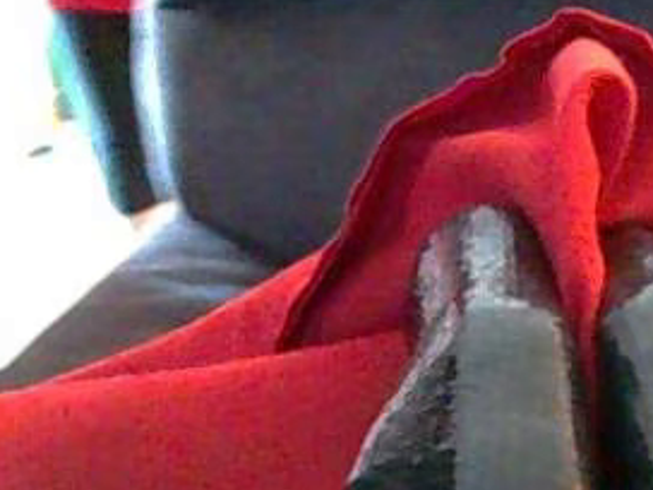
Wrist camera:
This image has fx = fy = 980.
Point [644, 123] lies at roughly 99 mm from the camera.
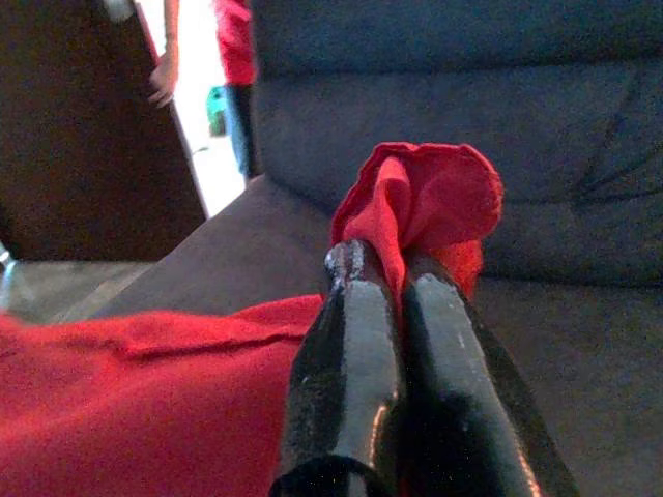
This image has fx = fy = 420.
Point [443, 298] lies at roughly 68 mm from the camera.
